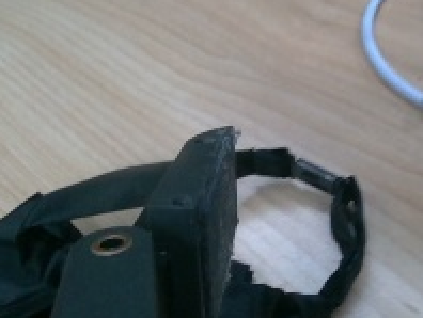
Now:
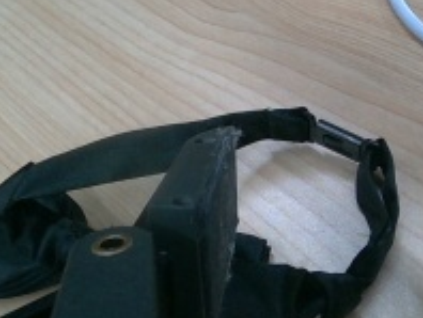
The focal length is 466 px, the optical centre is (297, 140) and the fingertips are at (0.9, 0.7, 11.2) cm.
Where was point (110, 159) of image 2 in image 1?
[111, 190]
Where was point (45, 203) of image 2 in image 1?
[52, 230]
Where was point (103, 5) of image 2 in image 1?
[106, 48]
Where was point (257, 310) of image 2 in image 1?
out of view
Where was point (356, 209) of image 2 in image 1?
[330, 238]
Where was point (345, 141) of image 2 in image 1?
[321, 178]
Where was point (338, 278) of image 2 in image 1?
[311, 299]
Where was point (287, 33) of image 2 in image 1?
[273, 78]
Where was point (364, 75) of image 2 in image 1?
[341, 119]
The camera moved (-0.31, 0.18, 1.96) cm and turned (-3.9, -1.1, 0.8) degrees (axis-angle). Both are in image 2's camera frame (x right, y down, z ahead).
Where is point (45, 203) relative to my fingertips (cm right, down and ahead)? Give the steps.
In image 1: (52, 230)
Lens distortion: small
With the camera's turn undone = (52, 230) rotated by (3.9, 1.1, -0.8) degrees = (67, 200)
Disparity in x = 67 − 45 = 22 px
Pixels from centre = 67 − 297 = -230 px
Depth = (focal length × move right − pixels from centre × move ahead) / disparity = (466 × (-0.31) − (-230) × 1.96) / 22 = (-144.46 − (-450.8)) / 22 = 306.34 / 22 = 13.9 cm
Right of the camera = (x − centre x) × depth / focal length = (45 − 297) × 13.9 / 466 = -7.5 cm
Down from the camera = (y − centre y) × depth / focal length = (203 − 140) × 13.9 / 466 = 1.9 cm
Offset = (right, down, depth) − fingertips = (-7.5, 1.9, 13.9) − (0.9, 0.7, 11.2) = (-8.4, 1.2, 2.7) cm
Would the fingertips close on that exact spot? no
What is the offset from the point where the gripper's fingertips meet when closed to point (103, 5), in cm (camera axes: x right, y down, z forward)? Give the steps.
In image 1: (106, 48)
Lens distortion: small, but the parallax is too slight for a reliable depth
Depth ≈ 22.7 cm
Right of the camera = (x − centre x) × depth / focal length = (103 − 297) × 22.7 / 466 = -9.5 cm
Down from the camera = (y − centre y) × depth / focal length = (5 − 140) × 22.7 / 466 = -6.6 cm
Offset = (right, down, depth) − fingertips = (-9.5, -6.6, 22.7) − (0.9, 0.7, 11.2) = (-10.4, -7.3, 11.5) cm
Would the fingertips close on that exact spot? no
